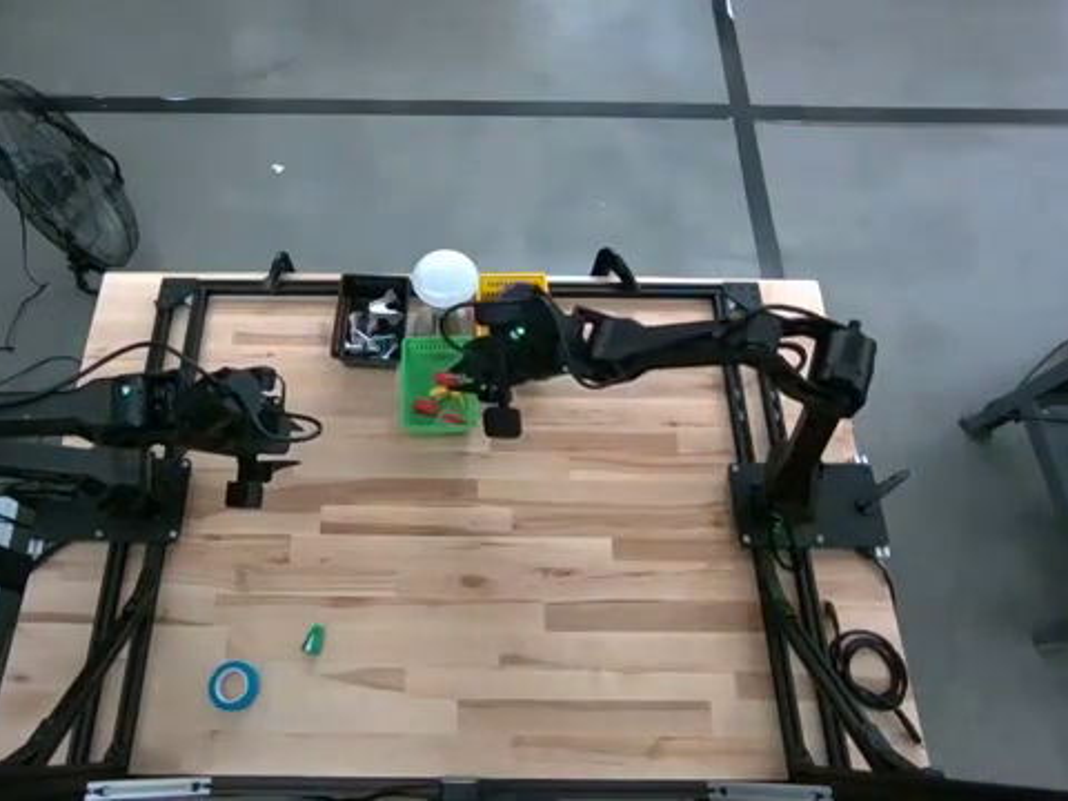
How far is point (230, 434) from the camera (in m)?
0.856
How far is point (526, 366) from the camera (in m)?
0.909
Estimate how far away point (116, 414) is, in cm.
75.0
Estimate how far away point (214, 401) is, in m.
0.765
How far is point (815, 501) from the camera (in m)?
0.947
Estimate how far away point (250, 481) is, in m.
0.879
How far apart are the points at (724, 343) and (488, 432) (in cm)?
32.1
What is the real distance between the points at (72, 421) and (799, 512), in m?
0.886
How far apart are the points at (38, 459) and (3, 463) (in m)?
0.039
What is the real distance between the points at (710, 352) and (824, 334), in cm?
11.2
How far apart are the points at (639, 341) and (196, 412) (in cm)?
50.3
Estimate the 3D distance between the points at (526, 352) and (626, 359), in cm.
14.1
